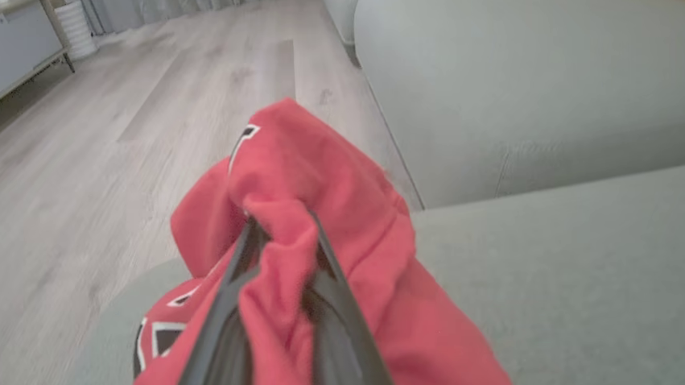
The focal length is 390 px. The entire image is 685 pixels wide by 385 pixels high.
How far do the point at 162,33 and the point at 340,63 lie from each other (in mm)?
1753

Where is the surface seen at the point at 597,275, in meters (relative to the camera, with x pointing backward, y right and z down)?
(-0.299, 0.176, 0.058)

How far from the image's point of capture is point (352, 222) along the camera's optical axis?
0.12 m

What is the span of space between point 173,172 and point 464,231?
1.07 m

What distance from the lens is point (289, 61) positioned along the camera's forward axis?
6.047ft

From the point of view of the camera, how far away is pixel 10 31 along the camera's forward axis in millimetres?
1764

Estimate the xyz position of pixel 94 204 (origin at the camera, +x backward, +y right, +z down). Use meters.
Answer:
(-1.103, -0.755, 0.039)

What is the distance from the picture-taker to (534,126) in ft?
1.75

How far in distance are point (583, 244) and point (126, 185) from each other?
1.21 m

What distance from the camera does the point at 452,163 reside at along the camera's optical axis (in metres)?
0.60

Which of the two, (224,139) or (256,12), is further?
(256,12)

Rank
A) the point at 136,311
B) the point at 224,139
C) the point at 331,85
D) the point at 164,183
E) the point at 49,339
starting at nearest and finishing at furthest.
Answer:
the point at 136,311 < the point at 49,339 < the point at 164,183 < the point at 224,139 < the point at 331,85

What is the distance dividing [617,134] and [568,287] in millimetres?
314

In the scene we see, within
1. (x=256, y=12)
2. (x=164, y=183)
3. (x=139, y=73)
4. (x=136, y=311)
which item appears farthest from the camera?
(x=256, y=12)

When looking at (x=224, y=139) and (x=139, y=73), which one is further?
(x=139, y=73)

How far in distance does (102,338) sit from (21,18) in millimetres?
2420

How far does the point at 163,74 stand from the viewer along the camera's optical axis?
1.97 metres

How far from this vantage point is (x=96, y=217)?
1056mm

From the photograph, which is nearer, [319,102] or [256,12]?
[319,102]

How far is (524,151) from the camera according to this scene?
1.720ft

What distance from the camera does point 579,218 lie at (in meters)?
0.35

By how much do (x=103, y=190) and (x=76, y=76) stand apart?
156.9 centimetres

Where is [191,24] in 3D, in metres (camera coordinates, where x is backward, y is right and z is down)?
(-2.835, -1.142, -1.280)
